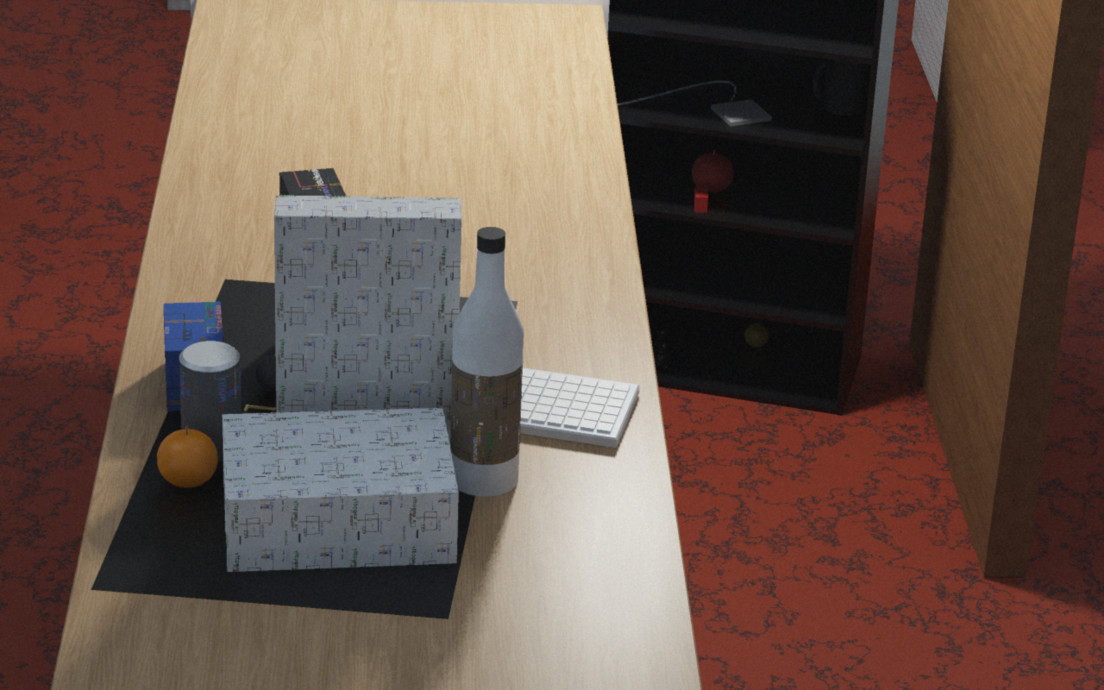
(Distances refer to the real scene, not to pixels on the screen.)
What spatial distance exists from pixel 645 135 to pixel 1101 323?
94.5 cm

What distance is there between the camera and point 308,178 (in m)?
3.122

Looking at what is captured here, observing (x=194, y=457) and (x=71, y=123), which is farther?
(x=71, y=123)

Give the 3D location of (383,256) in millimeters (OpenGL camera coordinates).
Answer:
(-179, 94, -2880)

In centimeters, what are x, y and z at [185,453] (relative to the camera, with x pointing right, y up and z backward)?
(-39.3, -11.6, -290.2)

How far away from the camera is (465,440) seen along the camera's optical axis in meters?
2.918

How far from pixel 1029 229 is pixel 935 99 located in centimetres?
198.4

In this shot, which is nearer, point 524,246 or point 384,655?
point 384,655

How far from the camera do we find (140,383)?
313.6 cm

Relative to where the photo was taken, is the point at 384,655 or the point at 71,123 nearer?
the point at 384,655

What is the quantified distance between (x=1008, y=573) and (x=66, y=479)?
151.5cm

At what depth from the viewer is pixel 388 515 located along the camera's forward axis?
2.787 m

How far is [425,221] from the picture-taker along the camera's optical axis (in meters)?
2.862

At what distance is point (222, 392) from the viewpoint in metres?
2.941

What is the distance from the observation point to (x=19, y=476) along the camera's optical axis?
4.390 metres

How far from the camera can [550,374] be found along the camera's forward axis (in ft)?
10.368

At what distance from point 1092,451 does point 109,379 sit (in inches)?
66.48
